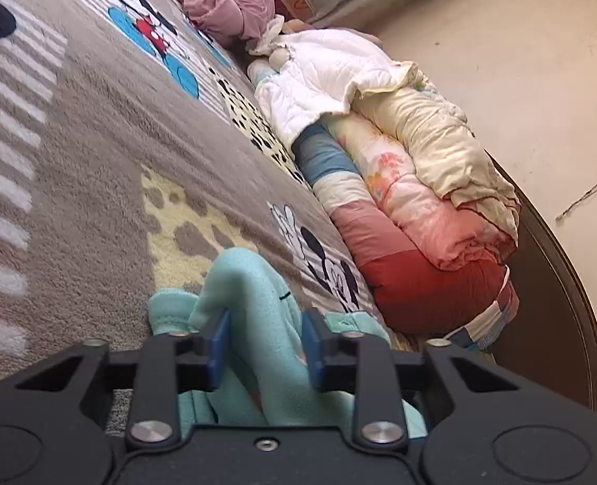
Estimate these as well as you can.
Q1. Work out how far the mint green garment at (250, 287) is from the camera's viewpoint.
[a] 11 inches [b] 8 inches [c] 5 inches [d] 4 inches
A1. [c]

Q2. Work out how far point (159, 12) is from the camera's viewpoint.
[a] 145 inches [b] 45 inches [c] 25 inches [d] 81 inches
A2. [c]

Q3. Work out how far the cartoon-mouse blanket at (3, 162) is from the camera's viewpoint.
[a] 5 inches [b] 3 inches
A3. [a]

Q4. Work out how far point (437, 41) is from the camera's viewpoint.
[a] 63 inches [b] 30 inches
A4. [a]

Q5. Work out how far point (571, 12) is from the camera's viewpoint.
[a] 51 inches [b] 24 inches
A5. [a]

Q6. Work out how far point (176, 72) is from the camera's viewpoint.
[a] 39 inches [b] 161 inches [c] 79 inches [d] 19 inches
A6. [d]

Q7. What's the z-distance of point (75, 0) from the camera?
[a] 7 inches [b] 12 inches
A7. [b]

